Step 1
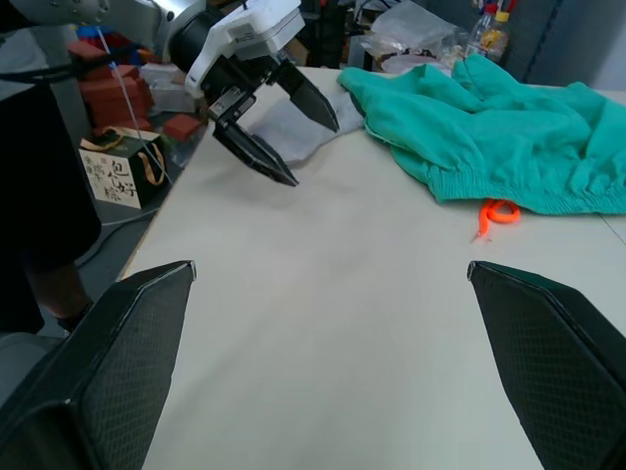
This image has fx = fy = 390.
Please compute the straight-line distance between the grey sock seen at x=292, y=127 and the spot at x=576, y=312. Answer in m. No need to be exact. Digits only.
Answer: 0.37
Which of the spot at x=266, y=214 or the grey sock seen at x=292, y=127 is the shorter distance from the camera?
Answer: spot at x=266, y=214
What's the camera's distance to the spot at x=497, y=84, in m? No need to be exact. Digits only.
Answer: 0.49
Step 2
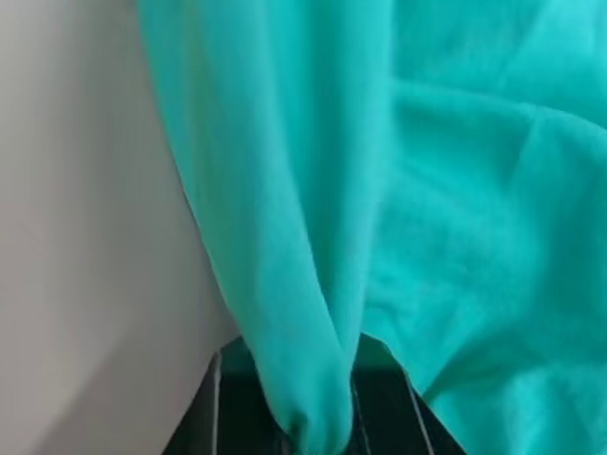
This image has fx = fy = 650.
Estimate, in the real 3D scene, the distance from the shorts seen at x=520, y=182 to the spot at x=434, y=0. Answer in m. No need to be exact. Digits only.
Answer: 0.03
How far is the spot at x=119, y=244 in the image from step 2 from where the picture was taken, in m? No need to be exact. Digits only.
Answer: 0.09
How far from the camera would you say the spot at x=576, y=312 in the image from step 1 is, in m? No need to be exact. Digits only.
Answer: 0.07
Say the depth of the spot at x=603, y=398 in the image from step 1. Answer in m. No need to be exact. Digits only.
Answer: 0.06
